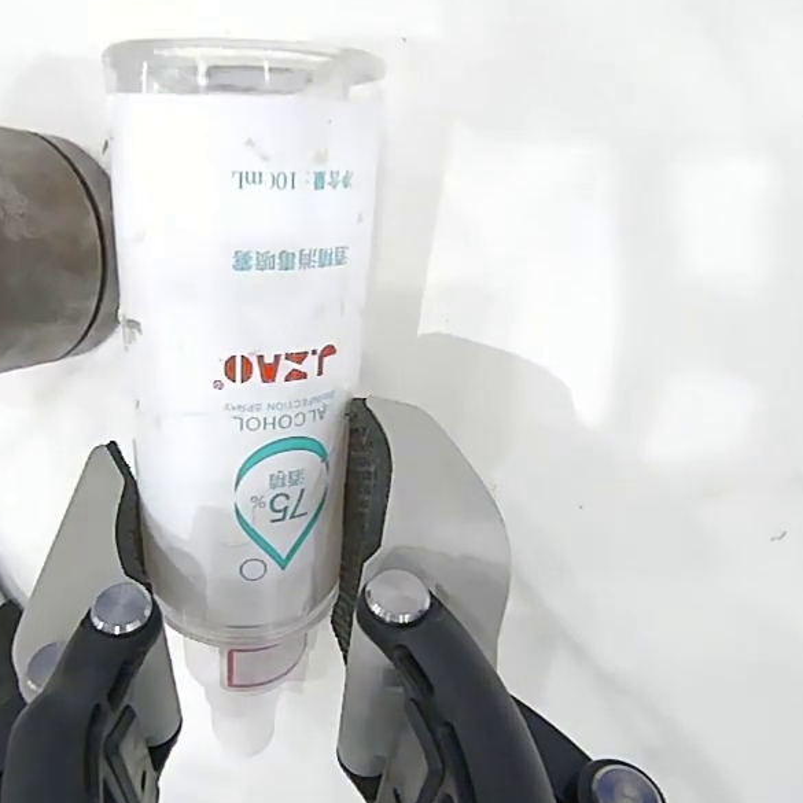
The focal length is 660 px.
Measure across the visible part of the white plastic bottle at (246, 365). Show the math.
Actual size ≈ 3.2 cm
Endpoints: (132, 365), (358, 365)
Size in pixels = 358 - 132 = 226 px
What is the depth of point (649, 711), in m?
0.127
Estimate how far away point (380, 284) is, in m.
0.127
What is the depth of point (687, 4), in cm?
9.5
